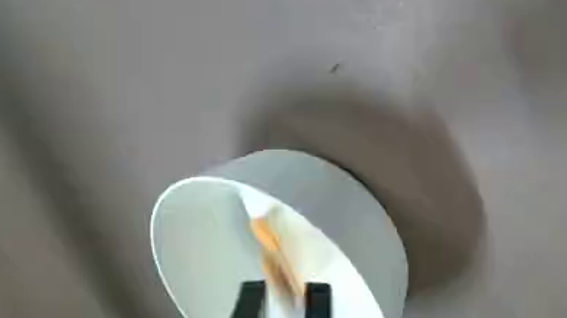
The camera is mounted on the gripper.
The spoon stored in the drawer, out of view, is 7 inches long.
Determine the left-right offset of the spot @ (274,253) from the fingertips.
Roughly 1.2 centimeters left for the spot @ (274,253).
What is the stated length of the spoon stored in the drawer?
The spoon is 7 inches long.
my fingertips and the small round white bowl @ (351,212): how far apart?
Approximately 6.2 centimeters.
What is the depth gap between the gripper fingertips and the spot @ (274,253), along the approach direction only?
Still 9.9 centimeters.
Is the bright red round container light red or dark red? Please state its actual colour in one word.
White
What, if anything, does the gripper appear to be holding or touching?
The gripper appears to be holding or touching a blurred orange and white object.
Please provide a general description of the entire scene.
A pale, round, open container is tilted above or on a plain greyish-brown surface, with a dark shadow beside it. Two dark gripper fingertips are visible at the lower edge, and a blurred orange and white object appears within the container's opening.
